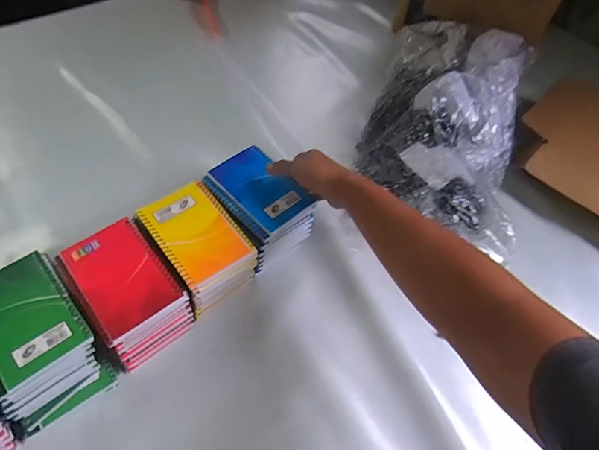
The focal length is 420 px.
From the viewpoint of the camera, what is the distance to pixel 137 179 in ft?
2.243

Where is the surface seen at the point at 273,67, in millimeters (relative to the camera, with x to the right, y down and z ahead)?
(-53, -326, 861)

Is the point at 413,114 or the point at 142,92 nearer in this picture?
the point at 413,114

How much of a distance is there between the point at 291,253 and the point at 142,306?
21.5 cm

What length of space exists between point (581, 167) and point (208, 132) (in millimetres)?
622

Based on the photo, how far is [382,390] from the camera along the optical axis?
46.9cm

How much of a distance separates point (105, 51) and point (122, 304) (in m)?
0.641

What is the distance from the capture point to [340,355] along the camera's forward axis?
0.493 m

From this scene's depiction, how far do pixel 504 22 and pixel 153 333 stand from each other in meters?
0.807

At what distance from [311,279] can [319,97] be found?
1.478 ft

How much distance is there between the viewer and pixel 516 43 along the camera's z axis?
71.3 cm

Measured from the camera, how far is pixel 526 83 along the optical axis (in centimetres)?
78.2

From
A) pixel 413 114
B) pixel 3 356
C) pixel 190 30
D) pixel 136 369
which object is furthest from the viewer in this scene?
pixel 190 30

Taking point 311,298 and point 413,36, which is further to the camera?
point 413,36

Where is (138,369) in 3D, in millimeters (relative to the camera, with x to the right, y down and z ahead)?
(-181, 163, 470)

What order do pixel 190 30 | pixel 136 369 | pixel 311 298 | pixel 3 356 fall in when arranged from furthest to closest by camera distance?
1. pixel 190 30
2. pixel 311 298
3. pixel 136 369
4. pixel 3 356

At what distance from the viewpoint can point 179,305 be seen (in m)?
0.463

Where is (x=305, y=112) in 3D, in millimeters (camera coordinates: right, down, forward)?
(12, -233, 860)

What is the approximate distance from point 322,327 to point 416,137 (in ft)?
0.909

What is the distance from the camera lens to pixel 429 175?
0.597 metres

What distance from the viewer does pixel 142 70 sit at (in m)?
0.822

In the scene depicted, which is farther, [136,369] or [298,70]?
[298,70]

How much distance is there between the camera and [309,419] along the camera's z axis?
456 mm
